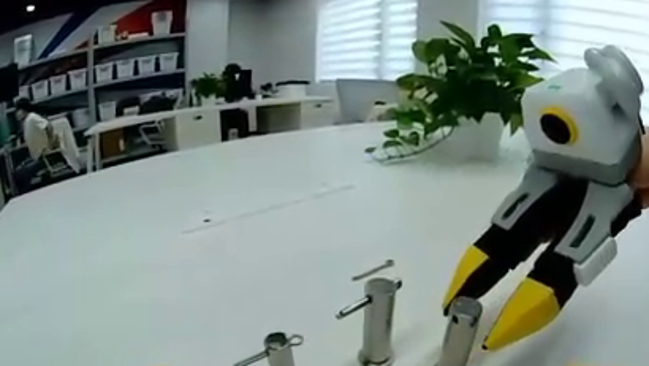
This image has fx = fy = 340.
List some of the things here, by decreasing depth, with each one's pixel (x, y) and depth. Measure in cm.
1. white storage box: [146, 65]; 378.7 cm
2. white storage box: [162, 21]; 372.3 cm
3. white storage box: [125, 68]; 358.6 cm
4. white desk: [279, 114]; 348.8 cm
5. green potted plant: [208, 86]; 293.0 cm
6. green potted plant: [469, 89]; 70.5 cm

